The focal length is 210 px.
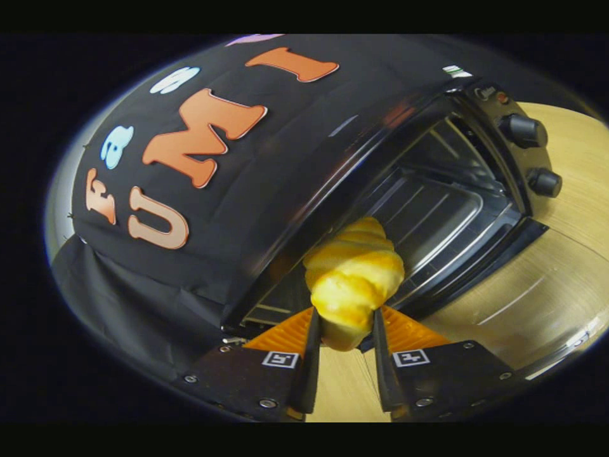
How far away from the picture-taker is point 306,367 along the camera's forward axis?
71 mm

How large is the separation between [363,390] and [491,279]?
0.243 meters

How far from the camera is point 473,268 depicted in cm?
15.3

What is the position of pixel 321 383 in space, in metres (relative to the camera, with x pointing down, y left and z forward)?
(0.315, -0.011, 0.270)

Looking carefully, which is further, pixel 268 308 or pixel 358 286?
pixel 268 308

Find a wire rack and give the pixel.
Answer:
(436, 221)

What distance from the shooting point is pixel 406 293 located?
204 mm

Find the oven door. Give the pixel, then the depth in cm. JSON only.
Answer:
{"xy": [481, 266], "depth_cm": 14.9}

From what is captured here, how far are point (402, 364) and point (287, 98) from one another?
73.8cm

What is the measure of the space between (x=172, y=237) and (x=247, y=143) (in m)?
0.583

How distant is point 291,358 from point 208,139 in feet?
2.451

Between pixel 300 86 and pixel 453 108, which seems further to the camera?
pixel 300 86

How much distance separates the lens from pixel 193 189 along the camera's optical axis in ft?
2.311

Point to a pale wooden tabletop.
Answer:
(569, 266)

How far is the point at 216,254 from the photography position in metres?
0.917

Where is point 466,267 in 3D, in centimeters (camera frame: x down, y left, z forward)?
(4.4, -16.0, 15.8)

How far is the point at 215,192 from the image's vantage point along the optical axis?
72.7 centimetres

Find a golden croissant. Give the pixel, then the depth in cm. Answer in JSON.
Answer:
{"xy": [354, 278], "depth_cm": 12.3}

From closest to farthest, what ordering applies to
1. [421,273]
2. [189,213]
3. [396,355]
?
[396,355]
[421,273]
[189,213]

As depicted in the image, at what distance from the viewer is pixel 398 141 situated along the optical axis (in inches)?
4.04

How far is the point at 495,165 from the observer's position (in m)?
0.102

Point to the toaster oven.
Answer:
(442, 190)
